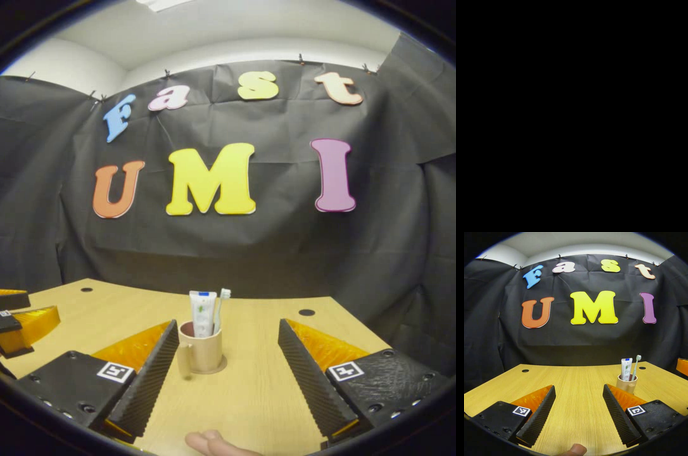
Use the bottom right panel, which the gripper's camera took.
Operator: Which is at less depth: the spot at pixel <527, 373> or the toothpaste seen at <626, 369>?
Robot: The toothpaste seen at <626, 369>.
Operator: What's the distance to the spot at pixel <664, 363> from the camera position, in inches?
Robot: About 23.2 in.
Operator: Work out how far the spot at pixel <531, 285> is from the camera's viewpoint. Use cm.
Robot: About 70.0 cm.
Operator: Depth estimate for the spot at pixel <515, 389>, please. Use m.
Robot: About 0.350 m.
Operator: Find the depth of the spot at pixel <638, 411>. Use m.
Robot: About 0.057 m.
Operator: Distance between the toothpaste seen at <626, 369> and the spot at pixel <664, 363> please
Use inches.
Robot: About 26.3 in.
